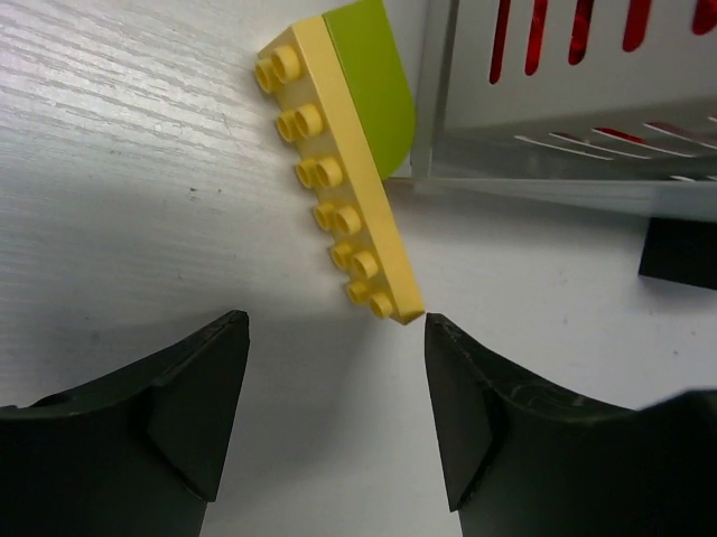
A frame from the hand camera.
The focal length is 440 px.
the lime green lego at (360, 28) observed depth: 120 mm
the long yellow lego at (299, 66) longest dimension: 90 mm
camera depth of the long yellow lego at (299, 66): 119 mm
